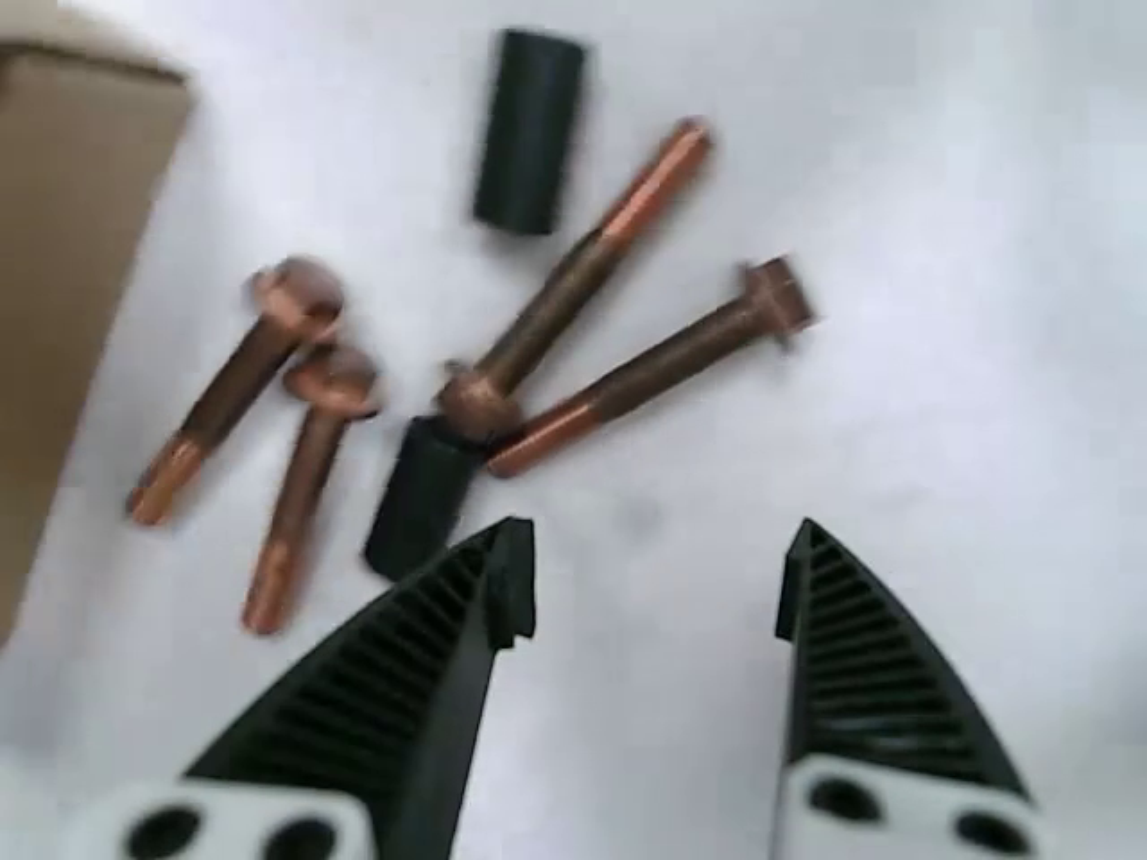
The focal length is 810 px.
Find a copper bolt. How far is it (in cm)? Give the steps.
Location: (775, 309)
Edge pixels: (531, 419), (800, 287)
Span in pixels = √((800 − 531)² + (419 − 287)²) = 300 px
Real span ≈ 6.1 cm
Distance from the camera = focal length × real span / span in pixels = 810 × 6.1 / 300 = 16.5 cm
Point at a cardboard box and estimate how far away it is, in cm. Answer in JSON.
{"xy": [94, 111], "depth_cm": 13.9}
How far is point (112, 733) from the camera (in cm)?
21.6
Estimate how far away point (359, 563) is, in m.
0.196
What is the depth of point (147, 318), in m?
0.181
